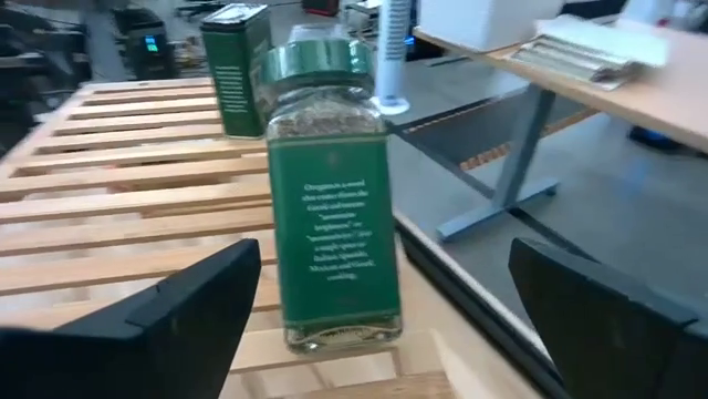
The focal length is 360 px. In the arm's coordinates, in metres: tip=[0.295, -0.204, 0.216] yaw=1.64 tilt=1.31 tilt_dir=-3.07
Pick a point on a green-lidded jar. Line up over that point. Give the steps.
Green-lidded jar: pixel (331, 200)
Going straight down, the gripper lands at: (382, 305)
Gap right in the picture ≈ -0.018 m
Gap up in the picture ≈ 0.020 m
Picture right, in the arm's axes = (cos(yaw), sin(yaw)) = (cos(1.64), sin(1.64)) = (-0.069, 0.998)
Picture up, in the arm's axes = (-sin(yaw), cos(yaw)) = (-0.998, -0.069)
Move = gap right × picture right + gap up × picture up = -0.018 × (-0.069, 0.998) + 0.020 × (-0.998, -0.069) = (-0.019, -0.019) m
Goal = tip + move = (0.295, -0.204) + (-0.019, -0.019) = (0.276, -0.223) m
Length of the move = √((-0.019)² + (-0.019)²) = 0.027 m
Lined up before moving (within 0.02 m)? 0.027 ≥ 0.02, so no
